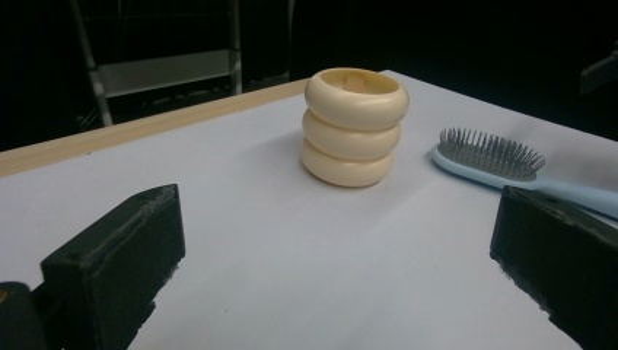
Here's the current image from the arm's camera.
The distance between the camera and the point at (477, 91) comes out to 112 cm.
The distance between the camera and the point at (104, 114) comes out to 144 cm.
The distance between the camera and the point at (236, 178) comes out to 33 cm.
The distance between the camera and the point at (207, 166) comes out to 34 cm.
